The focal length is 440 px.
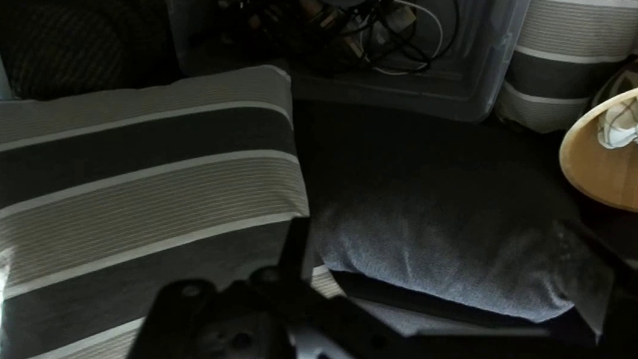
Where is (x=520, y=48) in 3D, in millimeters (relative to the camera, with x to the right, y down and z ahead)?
(325, -211, 695)

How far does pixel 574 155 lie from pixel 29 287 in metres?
0.76

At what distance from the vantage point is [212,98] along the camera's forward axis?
60.8 centimetres

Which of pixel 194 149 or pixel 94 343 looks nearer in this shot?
pixel 94 343

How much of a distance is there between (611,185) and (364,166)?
43.3cm

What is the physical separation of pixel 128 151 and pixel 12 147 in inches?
4.91

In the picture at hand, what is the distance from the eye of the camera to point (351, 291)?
0.75 m

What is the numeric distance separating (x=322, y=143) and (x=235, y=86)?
159mm

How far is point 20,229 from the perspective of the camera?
19.74 inches

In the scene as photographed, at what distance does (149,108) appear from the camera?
0.58 meters

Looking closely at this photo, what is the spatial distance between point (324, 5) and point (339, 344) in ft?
2.63

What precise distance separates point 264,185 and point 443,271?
1.044ft

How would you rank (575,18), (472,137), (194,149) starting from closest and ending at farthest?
(194,149), (575,18), (472,137)

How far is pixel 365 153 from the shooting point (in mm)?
695

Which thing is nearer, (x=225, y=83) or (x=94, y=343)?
(x=94, y=343)

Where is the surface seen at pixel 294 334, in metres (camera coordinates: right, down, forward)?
(-0.005, 0.034, 0.097)

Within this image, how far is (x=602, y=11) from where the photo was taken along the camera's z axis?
2.011 feet

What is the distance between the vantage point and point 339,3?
0.76 metres

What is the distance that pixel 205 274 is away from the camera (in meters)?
0.52

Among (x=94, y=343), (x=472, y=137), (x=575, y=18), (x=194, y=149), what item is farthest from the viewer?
(x=472, y=137)

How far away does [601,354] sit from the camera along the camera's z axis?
75 millimetres

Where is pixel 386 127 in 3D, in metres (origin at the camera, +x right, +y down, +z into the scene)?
(0.113, -0.086, 0.729)

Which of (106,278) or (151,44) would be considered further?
(151,44)
